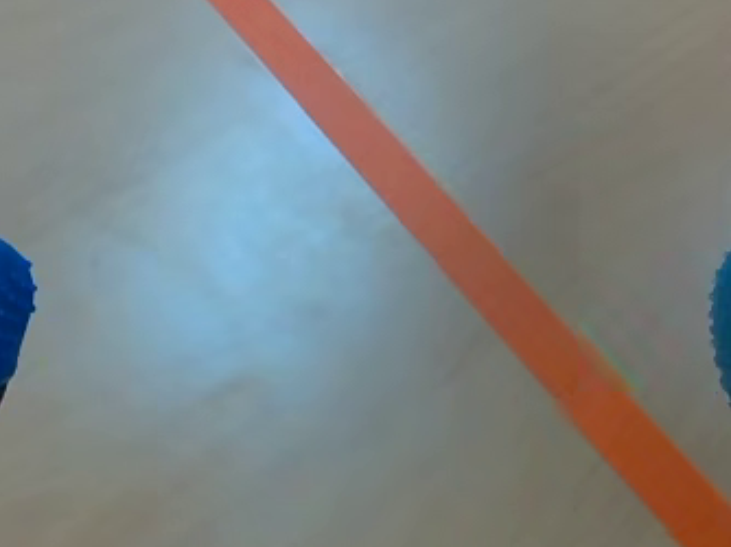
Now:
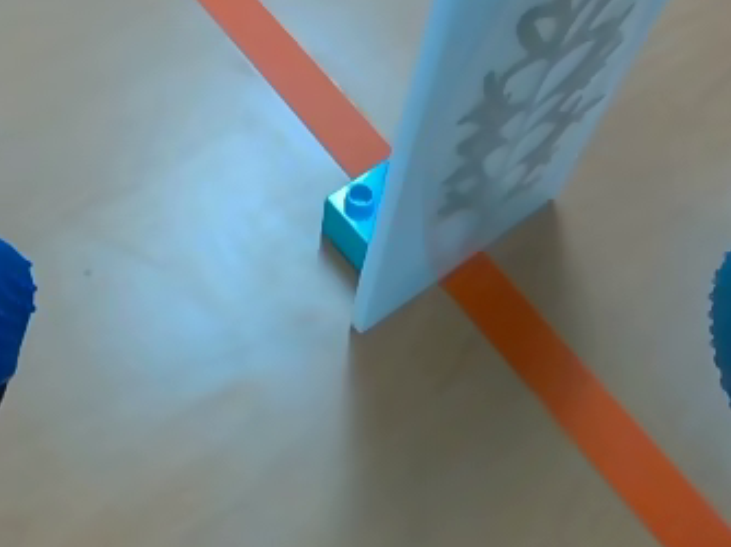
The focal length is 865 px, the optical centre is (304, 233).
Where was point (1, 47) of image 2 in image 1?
[3, 40]
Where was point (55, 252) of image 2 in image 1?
[59, 247]
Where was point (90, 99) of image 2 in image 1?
[94, 92]
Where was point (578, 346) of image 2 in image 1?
[586, 338]
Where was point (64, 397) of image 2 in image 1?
[70, 391]
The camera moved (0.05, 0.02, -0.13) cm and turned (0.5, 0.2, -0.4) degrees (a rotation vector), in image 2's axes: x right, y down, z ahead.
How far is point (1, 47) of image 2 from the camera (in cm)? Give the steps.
Match in image 1: (3, 40)
Lens distortion: small
With the camera's turn undone = (3, 40) rotated by (-0.5, -0.2, 0.4) degrees = (2, 46)
Parallax in x = 2 - 1 = 1 px, too small to triangulate
Depth ~ 30.0 cm
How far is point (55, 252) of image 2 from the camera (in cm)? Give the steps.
Match in image 1: (59, 247)
Lens distortion: small
With the camera's turn undone = (59, 247) rotated by (-0.5, -0.2, 0.4) degrees = (56, 253)
Parallax in x = 56 - 55 = 1 px, too small to triangulate
Depth ~ 26.6 cm
